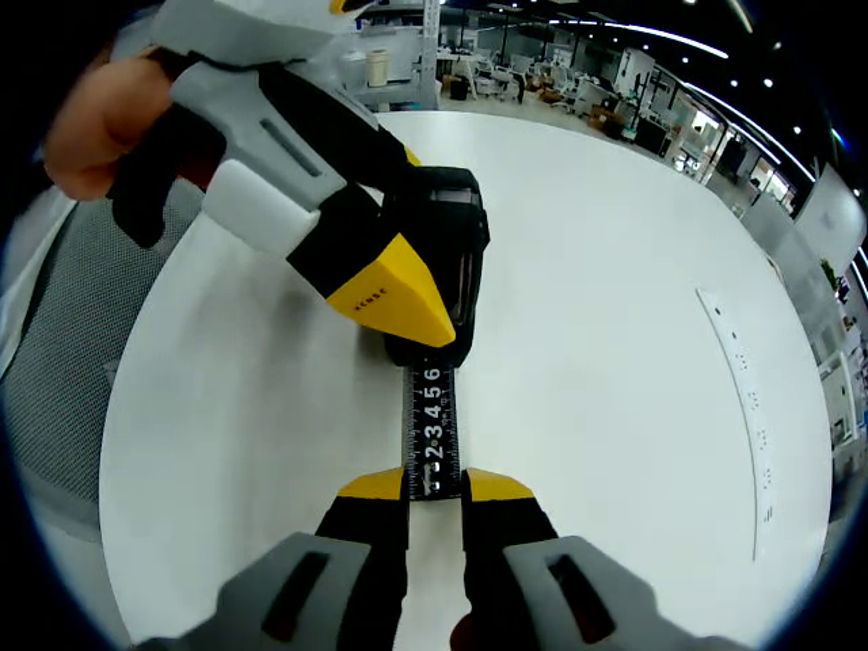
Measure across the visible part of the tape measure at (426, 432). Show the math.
Physical size ~ 2.3 cm
Endpoints: (404, 432), (457, 432)
Apparent size = 457 - 404 = 53 px
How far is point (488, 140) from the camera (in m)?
0.343
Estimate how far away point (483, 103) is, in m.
2.927
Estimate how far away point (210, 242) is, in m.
0.213
